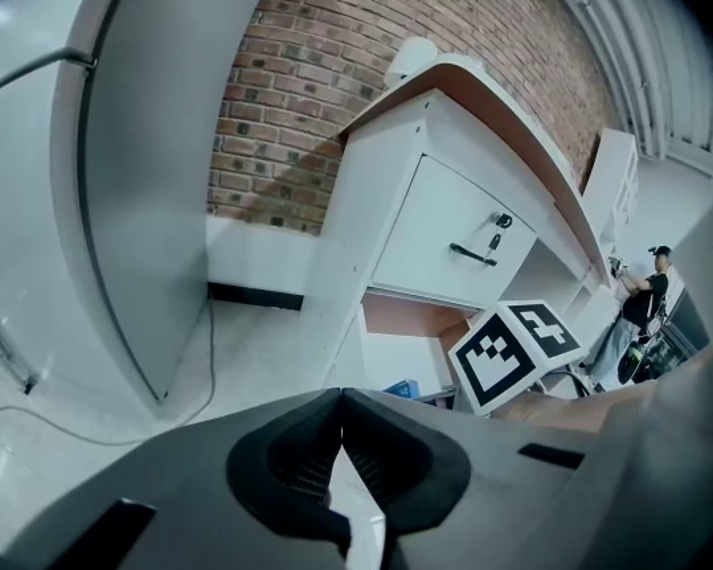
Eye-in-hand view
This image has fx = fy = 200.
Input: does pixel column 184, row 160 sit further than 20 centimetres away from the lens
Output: yes
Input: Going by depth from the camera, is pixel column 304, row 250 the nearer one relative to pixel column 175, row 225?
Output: no
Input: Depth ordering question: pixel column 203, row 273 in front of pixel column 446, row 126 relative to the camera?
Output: no
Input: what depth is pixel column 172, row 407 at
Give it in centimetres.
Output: around 39.2 centimetres
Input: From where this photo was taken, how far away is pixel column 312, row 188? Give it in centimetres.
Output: around 71.9 centimetres
